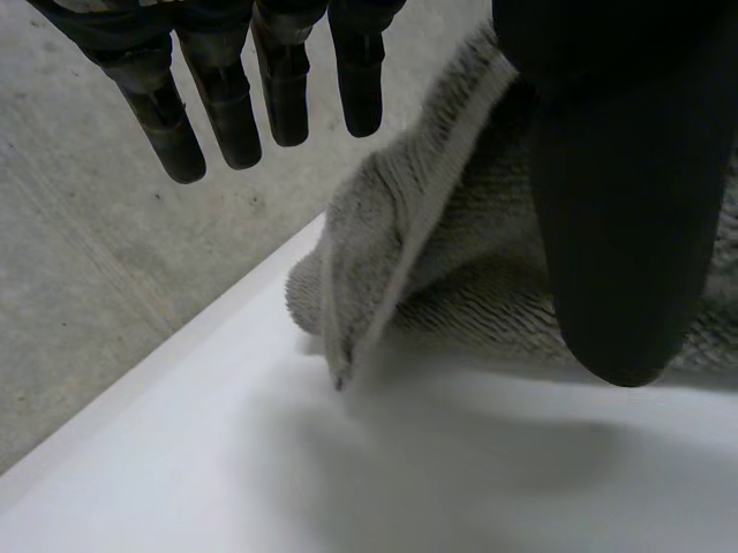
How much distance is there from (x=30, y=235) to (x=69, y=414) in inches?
8.11

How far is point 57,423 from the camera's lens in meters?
0.500

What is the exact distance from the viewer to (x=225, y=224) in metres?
0.640

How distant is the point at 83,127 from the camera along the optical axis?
54.2 cm

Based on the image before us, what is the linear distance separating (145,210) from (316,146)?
29.2 cm

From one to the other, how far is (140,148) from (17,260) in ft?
0.640

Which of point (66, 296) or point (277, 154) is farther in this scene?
point (277, 154)

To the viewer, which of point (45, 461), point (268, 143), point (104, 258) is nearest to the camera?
point (45, 461)

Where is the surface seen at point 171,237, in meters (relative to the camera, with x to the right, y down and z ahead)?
(-0.262, -0.056, 0.594)

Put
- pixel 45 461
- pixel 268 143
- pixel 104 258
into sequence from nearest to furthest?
1. pixel 45 461
2. pixel 104 258
3. pixel 268 143

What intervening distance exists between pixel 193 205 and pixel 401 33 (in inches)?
22.46

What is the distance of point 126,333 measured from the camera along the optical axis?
0.551 meters

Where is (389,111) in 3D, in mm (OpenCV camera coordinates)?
(36, -321, 855)

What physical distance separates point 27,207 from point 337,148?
44.9 centimetres

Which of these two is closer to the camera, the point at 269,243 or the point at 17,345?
the point at 17,345

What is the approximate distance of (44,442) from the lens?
480mm

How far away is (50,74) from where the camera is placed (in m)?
0.525

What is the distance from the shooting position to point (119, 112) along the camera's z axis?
1.863 ft

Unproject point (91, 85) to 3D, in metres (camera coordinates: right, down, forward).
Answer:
(-0.342, -0.239, 0.551)

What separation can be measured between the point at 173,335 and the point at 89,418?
14.6cm

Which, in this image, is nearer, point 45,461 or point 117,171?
point 45,461

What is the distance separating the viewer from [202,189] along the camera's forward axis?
0.624 m

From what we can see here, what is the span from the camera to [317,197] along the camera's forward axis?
0.738 m
